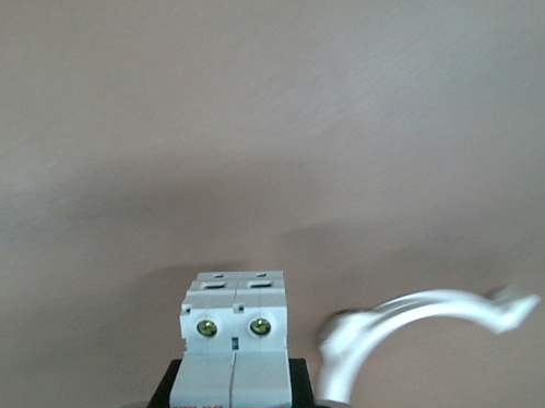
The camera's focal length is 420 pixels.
measured distance the point at (521, 45) to the point at (300, 166) (mm) ... 127
3D distance between the point at (424, 223) and the point at (419, 109) (mm) ... 61
the point at (424, 223) distance to camera (mm) ... 232
the point at (419, 109) depth (mm) ... 223
